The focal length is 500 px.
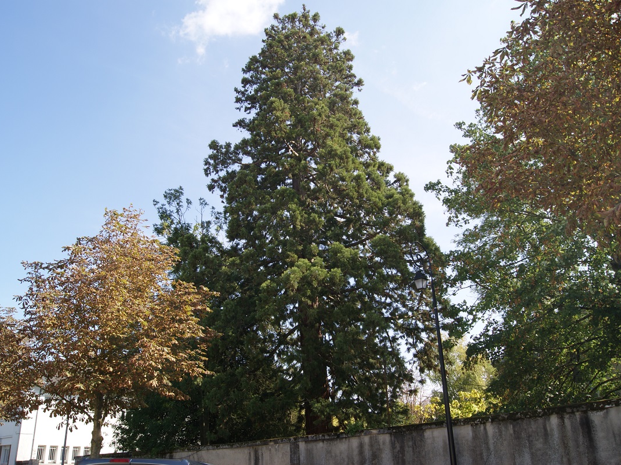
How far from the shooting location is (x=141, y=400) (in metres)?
14.4

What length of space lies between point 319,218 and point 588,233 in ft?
33.2

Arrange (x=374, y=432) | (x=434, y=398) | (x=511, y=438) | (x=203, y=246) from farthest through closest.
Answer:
(x=434, y=398)
(x=203, y=246)
(x=374, y=432)
(x=511, y=438)

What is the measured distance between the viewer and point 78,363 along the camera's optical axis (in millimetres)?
12877

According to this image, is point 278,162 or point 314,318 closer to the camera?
point 314,318

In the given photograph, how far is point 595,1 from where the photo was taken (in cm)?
784

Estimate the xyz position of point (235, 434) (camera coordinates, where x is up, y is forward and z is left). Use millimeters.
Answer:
(-7108, 17715, 2658)

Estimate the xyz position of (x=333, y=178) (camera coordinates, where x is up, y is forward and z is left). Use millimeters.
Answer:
(2102, 19617, -901)

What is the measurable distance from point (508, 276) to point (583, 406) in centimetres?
727

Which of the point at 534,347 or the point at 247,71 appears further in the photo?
the point at 247,71

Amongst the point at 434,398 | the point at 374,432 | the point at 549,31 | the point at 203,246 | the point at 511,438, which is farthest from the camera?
the point at 434,398

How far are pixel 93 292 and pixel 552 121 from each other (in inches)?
451

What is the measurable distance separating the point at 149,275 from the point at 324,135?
9672 mm

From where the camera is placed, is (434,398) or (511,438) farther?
(434,398)

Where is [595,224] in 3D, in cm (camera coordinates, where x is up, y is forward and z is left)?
(14, 878, -494)

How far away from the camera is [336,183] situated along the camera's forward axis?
1959cm

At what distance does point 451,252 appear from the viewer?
17.9m

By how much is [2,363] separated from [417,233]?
1365 centimetres

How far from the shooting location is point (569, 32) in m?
8.76

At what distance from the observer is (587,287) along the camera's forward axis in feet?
46.0

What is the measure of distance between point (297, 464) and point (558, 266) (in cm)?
936

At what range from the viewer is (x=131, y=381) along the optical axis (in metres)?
13.0

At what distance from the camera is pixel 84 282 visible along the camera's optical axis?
1363 cm
